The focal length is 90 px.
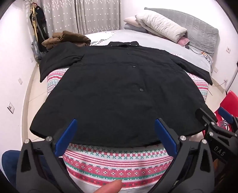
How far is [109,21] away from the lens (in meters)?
1.970

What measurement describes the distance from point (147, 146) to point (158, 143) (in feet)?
0.084

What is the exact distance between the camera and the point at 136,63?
1.310 feet

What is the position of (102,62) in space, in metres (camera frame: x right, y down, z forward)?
(-0.059, -0.147, 0.404)

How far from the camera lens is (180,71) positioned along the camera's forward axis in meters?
0.368

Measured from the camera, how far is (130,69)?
364mm

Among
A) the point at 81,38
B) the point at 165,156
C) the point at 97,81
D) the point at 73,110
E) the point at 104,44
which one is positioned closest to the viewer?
the point at 165,156

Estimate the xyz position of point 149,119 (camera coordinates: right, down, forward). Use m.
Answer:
(0.078, 0.058, 0.198)

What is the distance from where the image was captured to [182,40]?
96.0 cm

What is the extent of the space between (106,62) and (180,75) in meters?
0.355

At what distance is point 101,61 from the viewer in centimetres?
41.2

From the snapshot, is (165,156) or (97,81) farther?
(97,81)

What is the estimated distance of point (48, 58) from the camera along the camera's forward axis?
0.397m

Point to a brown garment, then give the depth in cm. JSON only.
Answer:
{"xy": [67, 38], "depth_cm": 41.9}

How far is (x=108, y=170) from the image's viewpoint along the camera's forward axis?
12.5cm

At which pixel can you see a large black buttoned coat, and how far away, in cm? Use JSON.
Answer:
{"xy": [116, 92], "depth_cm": 26.3}

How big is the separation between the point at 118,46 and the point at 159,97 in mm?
466

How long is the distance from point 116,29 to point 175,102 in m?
2.861

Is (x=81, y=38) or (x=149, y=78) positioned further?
(x=81, y=38)
